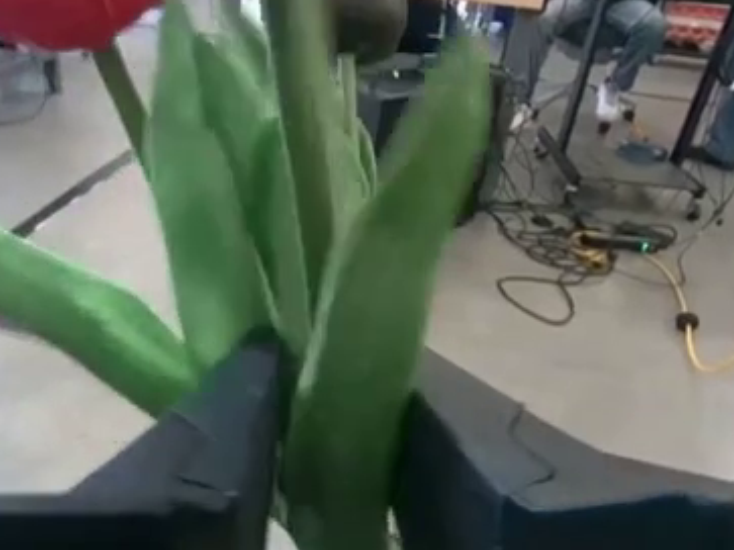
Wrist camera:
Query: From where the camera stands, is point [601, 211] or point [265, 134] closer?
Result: Point [265, 134].
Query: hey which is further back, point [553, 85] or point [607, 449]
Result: Point [553, 85].
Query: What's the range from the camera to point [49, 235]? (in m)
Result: 2.11 metres.
